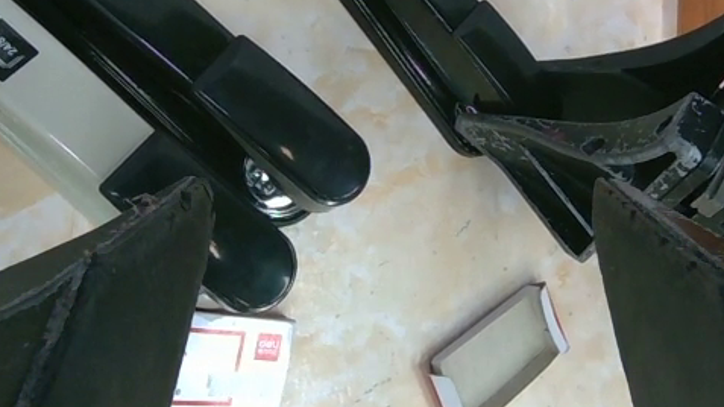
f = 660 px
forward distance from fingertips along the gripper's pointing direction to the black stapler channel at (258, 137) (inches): 1.7
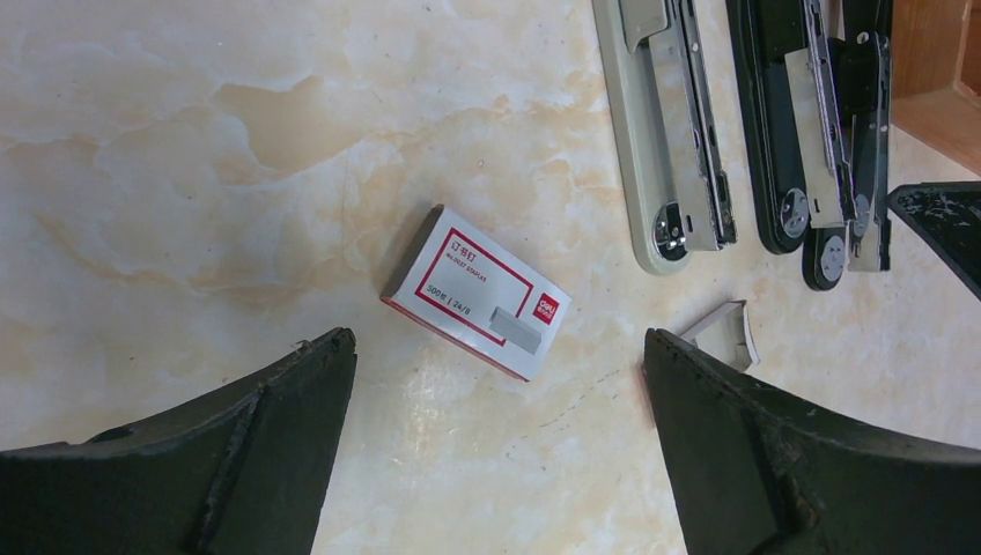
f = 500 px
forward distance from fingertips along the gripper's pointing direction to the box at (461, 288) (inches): 1.2
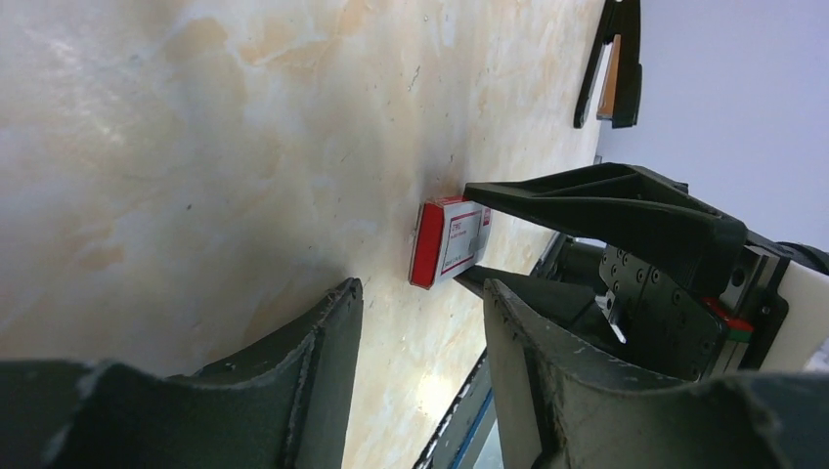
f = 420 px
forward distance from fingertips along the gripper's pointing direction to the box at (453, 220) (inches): 1.8
